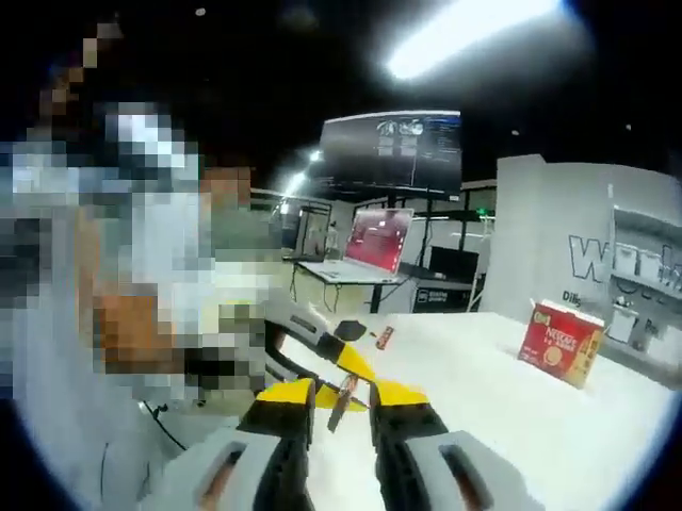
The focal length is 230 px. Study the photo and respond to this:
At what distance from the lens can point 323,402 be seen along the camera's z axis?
175 mm

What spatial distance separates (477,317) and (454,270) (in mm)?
2493

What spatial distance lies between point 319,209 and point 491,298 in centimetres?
495.7

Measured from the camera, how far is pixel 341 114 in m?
2.365

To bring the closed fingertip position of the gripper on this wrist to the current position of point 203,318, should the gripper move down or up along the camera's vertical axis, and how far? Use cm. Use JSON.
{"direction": "up", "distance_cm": 2.4}

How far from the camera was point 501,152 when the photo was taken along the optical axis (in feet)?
7.114

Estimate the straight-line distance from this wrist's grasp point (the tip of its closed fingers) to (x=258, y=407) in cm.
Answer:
6.9

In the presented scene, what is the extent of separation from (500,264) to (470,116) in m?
1.833

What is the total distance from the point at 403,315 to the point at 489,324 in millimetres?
443

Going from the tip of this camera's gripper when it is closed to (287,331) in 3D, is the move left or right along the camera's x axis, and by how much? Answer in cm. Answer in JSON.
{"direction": "left", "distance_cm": 6.1}

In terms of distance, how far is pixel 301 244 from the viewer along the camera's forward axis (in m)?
6.040

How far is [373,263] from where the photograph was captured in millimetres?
841

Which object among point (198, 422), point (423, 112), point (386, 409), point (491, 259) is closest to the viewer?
point (386, 409)

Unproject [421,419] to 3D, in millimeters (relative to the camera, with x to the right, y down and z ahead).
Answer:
(29, 53, 67)

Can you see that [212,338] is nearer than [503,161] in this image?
Yes

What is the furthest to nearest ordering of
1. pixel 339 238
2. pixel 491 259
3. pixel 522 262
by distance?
pixel 339 238, pixel 491 259, pixel 522 262

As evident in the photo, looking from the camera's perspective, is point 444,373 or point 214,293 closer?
point 214,293

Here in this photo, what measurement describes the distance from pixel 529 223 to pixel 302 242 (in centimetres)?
527.7

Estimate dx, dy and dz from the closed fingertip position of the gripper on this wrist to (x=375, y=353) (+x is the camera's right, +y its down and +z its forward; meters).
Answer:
(0.063, 0.119, 0.350)

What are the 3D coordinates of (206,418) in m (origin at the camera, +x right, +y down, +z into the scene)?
(-0.167, 0.176, 0.199)

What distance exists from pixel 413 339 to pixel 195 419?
554 millimetres

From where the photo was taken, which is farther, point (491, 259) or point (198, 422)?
point (491, 259)

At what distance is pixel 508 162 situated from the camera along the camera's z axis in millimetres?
2120

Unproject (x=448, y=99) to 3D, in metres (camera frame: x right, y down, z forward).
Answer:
(1.115, -1.858, 1.632)

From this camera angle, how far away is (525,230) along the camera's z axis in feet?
6.534

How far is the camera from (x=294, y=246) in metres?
5.997

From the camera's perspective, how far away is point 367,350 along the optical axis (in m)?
0.489
